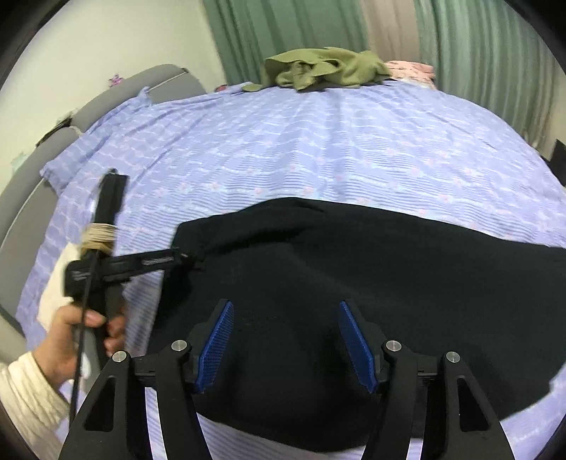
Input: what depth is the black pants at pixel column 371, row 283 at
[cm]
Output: Approx. 19.4cm.
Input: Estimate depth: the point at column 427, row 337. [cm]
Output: Approx. 15.0cm.
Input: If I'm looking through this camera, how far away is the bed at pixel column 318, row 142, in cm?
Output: Approx. 40.4cm.
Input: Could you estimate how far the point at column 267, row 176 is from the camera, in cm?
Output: Approx. 36.2cm.
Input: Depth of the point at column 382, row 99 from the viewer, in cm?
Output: Approx. 57.0cm.
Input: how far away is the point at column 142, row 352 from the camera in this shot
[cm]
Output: Approx. 22.2cm.
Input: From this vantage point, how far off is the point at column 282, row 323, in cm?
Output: Approx. 18.9cm.
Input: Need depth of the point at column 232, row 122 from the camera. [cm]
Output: Approx. 61.4cm.
